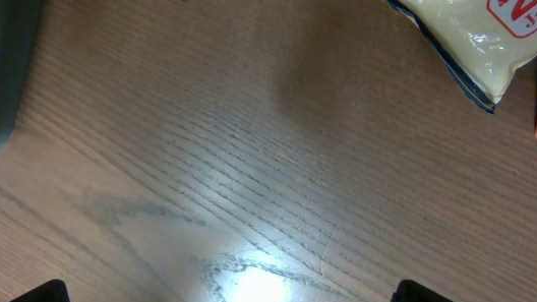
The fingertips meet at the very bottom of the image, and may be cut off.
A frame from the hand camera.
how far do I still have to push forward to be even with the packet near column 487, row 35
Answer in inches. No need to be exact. 3 inches
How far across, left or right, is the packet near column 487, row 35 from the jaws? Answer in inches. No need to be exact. 4 inches to the right
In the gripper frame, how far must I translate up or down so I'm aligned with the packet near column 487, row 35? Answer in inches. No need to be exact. 3 inches up
